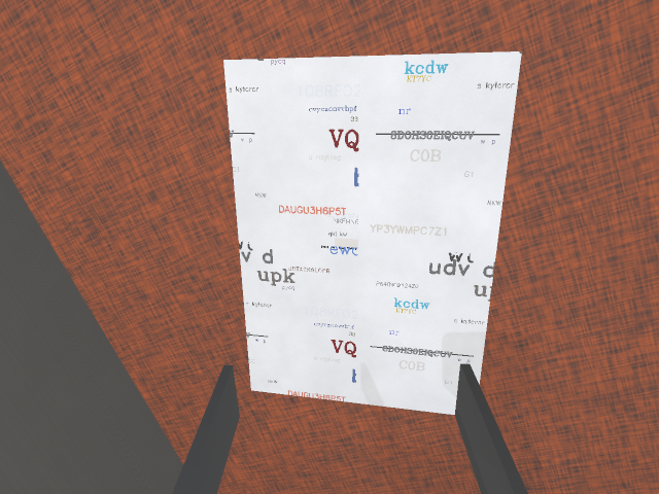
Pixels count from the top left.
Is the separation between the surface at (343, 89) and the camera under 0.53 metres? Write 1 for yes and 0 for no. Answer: 1
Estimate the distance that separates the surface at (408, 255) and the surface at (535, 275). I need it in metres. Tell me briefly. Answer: Straight line: 0.098 metres.
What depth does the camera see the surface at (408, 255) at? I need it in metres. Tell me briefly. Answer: Estimated at 0.339 metres.
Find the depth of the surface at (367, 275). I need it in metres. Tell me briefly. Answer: I'd say 0.351 metres.
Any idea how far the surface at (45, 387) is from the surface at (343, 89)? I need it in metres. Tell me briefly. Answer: Close to 0.583 metres.
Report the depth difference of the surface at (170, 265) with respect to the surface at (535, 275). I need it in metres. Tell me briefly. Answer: By about 0.060 metres.
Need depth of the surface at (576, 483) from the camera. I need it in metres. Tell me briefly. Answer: The depth is 0.379 metres.
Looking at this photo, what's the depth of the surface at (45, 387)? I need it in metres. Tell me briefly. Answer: 0.589 metres or so.
